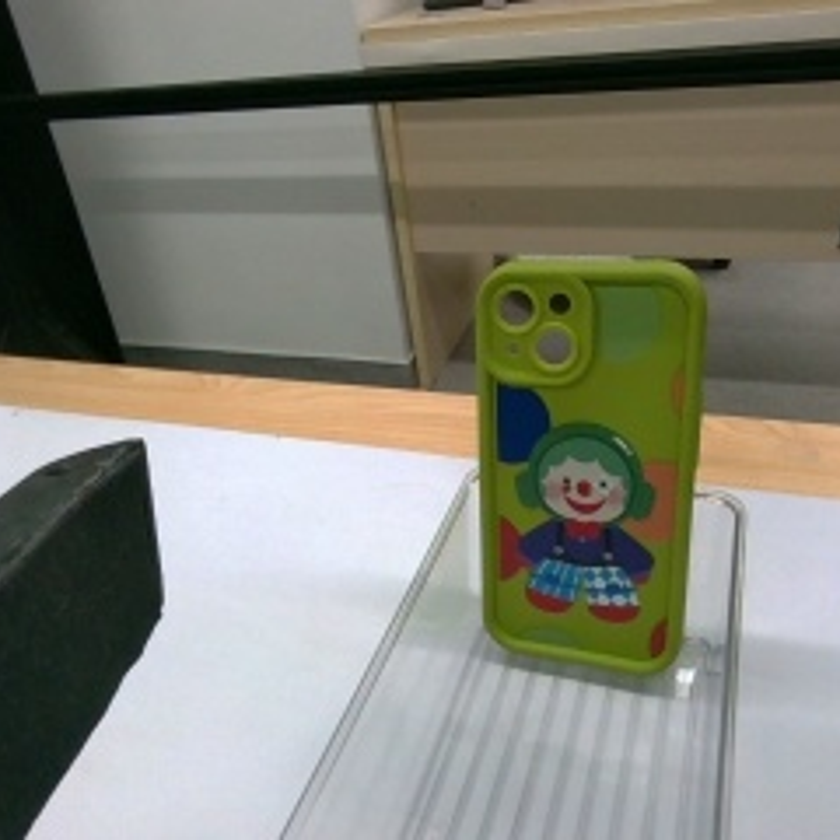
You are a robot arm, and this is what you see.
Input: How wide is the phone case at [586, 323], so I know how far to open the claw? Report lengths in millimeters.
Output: The phone case at [586, 323]: about 74 millimeters.
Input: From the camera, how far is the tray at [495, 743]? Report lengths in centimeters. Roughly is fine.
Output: The tray at [495, 743] sits about 27 centimeters away.
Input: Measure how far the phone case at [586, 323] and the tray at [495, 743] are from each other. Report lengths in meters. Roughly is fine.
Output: About 0.15 meters, straight-line.
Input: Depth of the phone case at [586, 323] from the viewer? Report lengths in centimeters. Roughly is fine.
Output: Maybe 25 centimeters.
